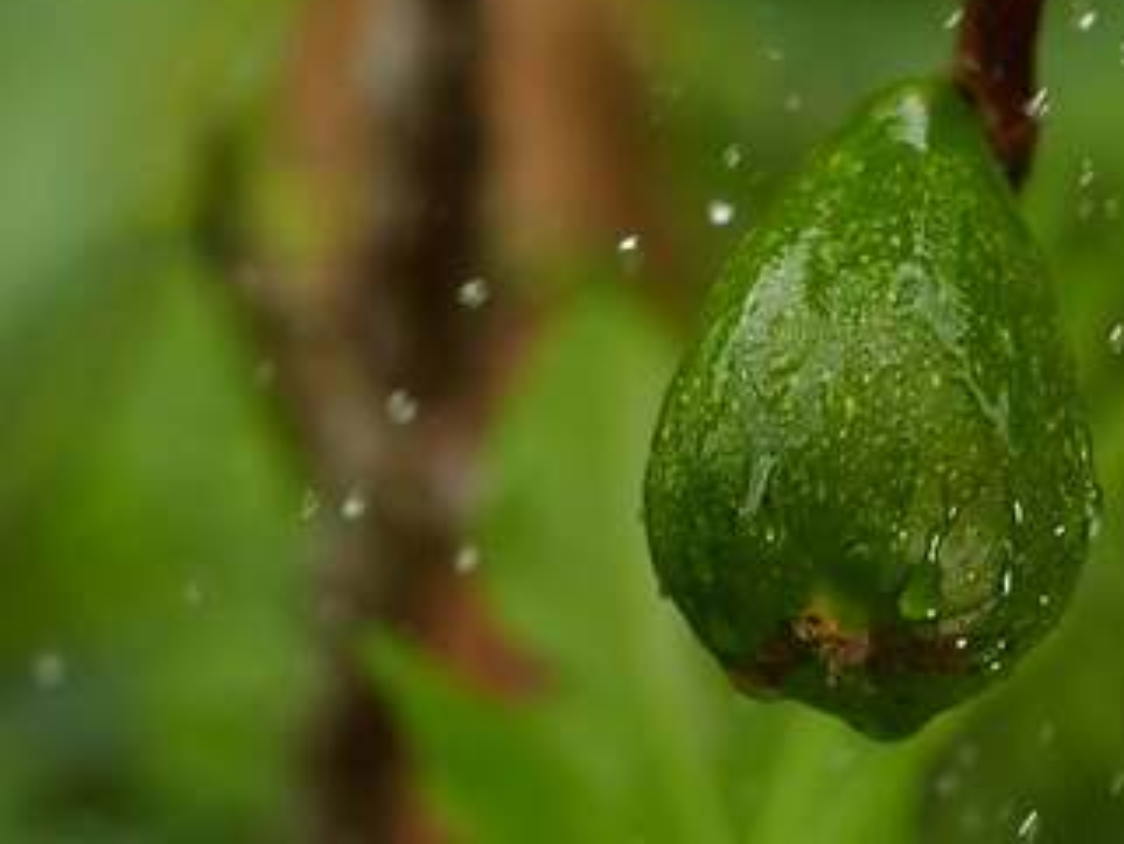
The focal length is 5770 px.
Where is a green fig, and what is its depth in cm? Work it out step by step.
Location: (877, 432)
Endpoints: (849, 719), (919, 82)
Size in pixels = sqrt((919 - 849)**2 + (719 - 82)**2) = 641 px
True size ~ 6.3 cm
Distance from the camera = focal length * true size / size in pixels = 5770 * 6.3 / 641 = 56.7 cm
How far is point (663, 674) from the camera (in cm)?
79.4
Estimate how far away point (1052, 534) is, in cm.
56.2
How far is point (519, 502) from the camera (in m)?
0.82
